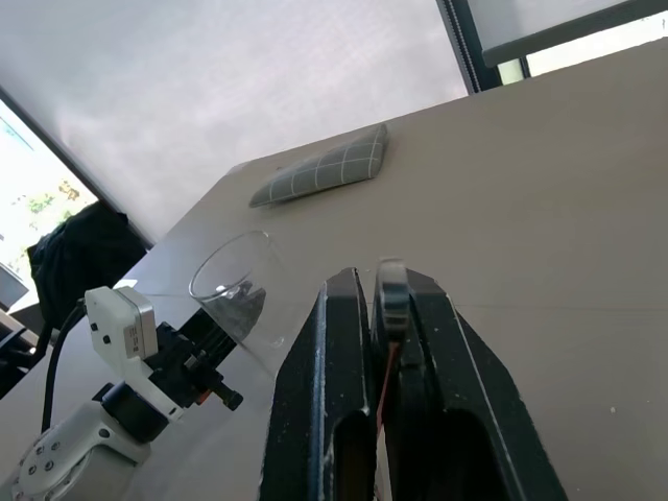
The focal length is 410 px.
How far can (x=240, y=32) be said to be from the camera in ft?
2.963

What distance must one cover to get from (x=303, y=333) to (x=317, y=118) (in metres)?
0.957

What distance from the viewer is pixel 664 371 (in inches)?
8.36

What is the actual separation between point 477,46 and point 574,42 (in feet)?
0.493

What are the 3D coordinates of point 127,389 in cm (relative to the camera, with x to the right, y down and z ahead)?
(-13.6, 9.5, 27.6)

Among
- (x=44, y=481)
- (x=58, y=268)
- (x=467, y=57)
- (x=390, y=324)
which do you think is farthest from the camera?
(x=58, y=268)

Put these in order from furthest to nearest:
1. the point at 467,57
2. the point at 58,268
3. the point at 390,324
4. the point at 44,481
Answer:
the point at 58,268 → the point at 467,57 → the point at 44,481 → the point at 390,324

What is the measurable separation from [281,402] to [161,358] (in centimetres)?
24.5

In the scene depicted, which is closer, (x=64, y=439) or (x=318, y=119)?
(x=64, y=439)

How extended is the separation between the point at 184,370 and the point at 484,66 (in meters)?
0.704

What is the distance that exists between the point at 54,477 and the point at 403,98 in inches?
32.40

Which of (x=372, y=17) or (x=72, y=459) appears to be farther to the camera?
(x=372, y=17)

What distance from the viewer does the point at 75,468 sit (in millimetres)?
252

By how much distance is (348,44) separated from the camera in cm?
82.9

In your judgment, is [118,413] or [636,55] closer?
[118,413]

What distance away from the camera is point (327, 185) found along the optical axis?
59.1cm

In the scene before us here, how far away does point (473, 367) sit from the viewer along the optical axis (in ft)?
0.208

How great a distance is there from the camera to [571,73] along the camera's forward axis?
499 mm

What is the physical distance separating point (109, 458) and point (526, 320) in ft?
0.949

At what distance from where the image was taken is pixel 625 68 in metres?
0.449

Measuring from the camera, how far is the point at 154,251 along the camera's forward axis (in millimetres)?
782

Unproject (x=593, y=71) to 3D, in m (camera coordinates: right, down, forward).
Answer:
(0.310, -0.210, 0.477)

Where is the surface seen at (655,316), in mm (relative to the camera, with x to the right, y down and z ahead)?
(189, 39, 235)
